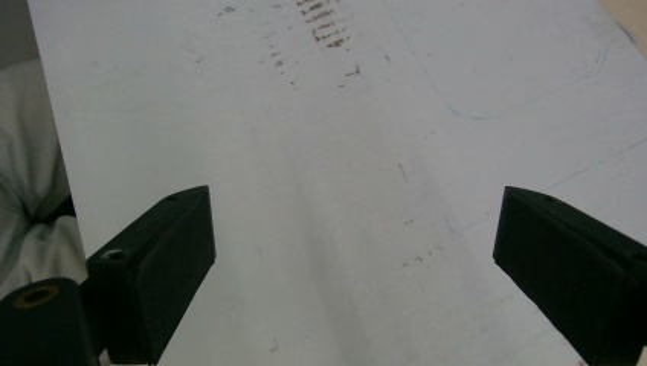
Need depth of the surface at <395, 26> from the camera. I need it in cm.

It's 30.4 cm away.

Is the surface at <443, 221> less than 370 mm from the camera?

yep

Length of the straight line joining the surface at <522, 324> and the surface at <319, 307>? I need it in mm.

Just about 143 mm.

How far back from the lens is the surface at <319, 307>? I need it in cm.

22.8 cm.

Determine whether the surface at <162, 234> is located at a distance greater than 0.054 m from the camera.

yep

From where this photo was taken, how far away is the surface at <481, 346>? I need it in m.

It's 0.225 m away.

